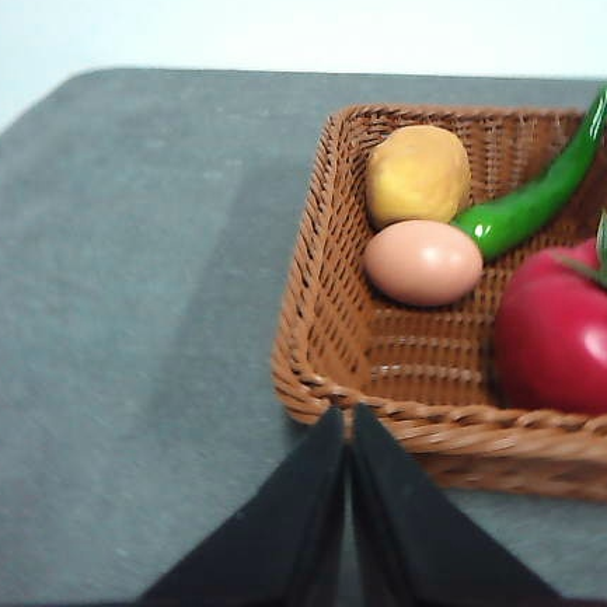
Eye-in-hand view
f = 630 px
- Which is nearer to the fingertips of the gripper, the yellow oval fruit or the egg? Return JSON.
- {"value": "egg"}
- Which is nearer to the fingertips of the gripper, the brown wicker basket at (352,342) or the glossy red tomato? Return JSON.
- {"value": "glossy red tomato"}
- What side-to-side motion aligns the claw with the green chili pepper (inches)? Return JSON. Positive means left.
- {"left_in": -4.5}
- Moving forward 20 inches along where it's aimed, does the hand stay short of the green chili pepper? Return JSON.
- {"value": false}
